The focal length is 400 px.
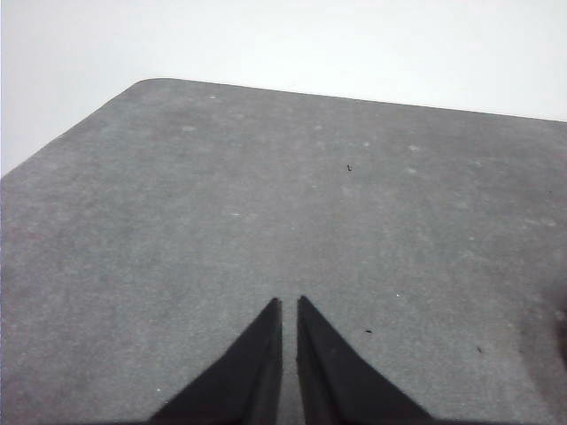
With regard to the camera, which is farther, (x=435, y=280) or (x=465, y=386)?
(x=435, y=280)

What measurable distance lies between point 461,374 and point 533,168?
1.243 ft

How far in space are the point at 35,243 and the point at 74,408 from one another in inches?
6.17

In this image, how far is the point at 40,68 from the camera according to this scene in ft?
2.282

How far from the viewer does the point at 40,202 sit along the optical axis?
359mm

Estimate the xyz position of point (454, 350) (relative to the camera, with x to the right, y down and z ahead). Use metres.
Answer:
(0.107, 0.089, 0.263)

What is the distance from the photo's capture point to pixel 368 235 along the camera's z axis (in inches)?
14.33

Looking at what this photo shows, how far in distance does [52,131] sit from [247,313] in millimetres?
675

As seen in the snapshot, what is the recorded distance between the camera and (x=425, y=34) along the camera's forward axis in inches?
25.45

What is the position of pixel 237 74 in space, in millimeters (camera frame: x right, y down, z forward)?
(-90, -238, 692)

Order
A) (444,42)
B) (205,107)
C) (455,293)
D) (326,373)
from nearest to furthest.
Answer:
(326,373)
(455,293)
(205,107)
(444,42)

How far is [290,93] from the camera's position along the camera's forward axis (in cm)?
70.2

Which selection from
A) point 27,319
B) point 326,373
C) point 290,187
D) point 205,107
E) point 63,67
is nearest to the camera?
point 326,373

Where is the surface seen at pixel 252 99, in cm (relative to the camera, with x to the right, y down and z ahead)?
(-6.1, -18.6, 65.8)

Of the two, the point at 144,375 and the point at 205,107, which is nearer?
the point at 144,375

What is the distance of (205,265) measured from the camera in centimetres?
31.0

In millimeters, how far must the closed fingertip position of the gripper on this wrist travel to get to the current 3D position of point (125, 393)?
147

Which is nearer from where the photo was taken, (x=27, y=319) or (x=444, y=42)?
(x=27, y=319)

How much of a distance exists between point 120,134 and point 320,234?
0.296 meters

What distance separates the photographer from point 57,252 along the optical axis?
30.6cm

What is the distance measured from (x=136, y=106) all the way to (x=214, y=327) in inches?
16.80

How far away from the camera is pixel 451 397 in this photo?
0.235 m

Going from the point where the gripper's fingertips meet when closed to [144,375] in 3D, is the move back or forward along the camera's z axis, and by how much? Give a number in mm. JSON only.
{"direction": "forward", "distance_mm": 104}

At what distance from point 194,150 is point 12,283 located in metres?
0.247

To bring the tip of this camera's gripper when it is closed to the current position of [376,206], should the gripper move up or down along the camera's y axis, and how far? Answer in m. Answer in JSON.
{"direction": "up", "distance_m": 0.036}

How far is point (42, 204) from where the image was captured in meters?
0.357

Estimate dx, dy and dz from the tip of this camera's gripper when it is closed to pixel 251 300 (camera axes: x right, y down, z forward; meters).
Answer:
(-0.028, 0.032, 0.160)
